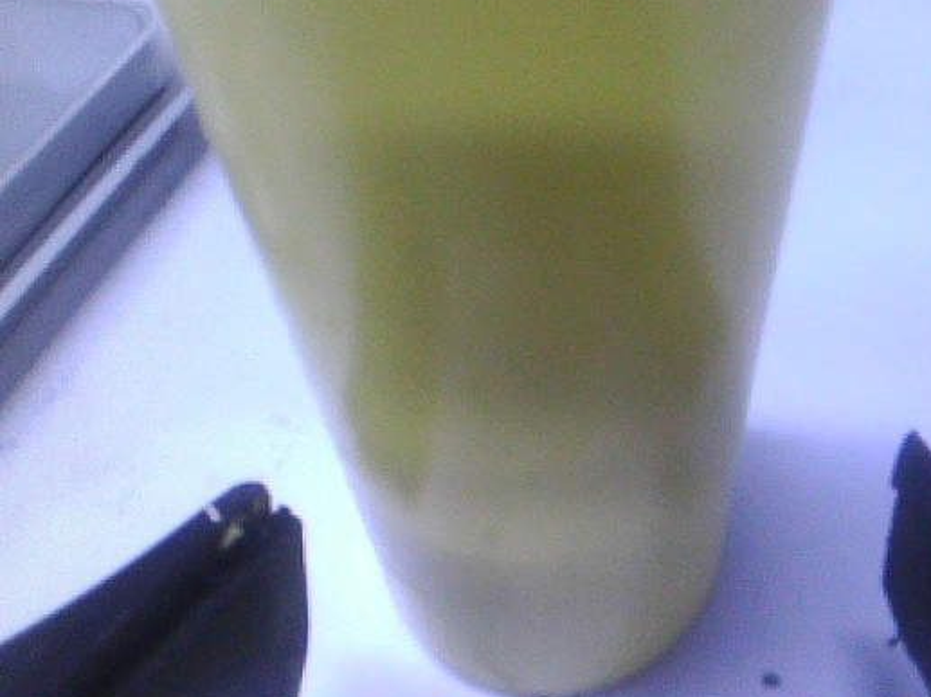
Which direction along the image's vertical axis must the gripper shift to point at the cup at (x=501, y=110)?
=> up
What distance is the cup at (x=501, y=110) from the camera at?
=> 7.1 cm
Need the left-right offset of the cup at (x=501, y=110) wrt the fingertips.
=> left: 0.8 cm
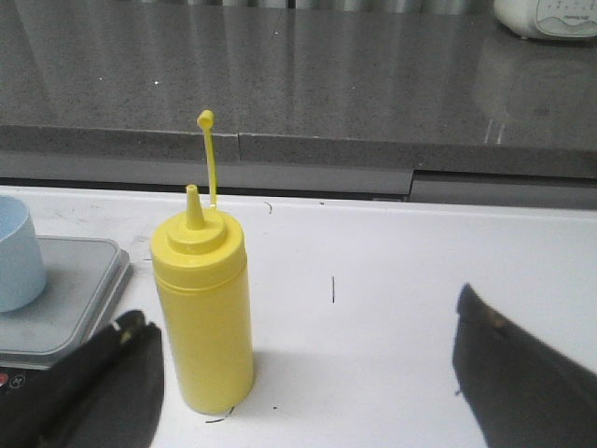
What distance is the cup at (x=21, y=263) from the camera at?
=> 38.5 cm
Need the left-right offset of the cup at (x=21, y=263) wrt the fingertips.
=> left: 23.2 cm
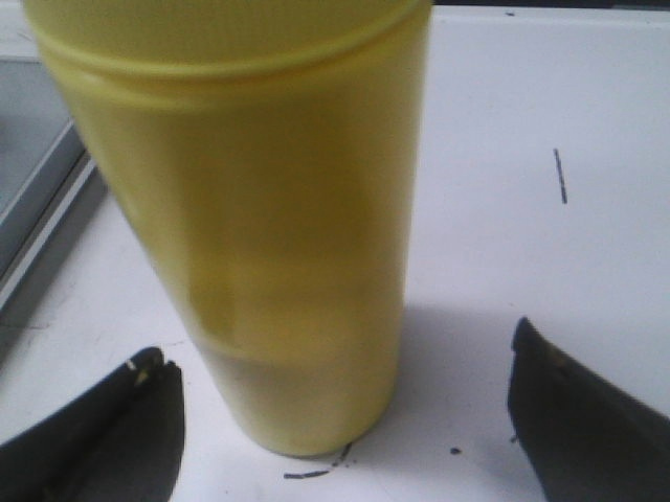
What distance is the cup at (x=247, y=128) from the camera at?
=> 7.0 cm
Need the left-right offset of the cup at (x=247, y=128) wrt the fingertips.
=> left: 1.4 cm
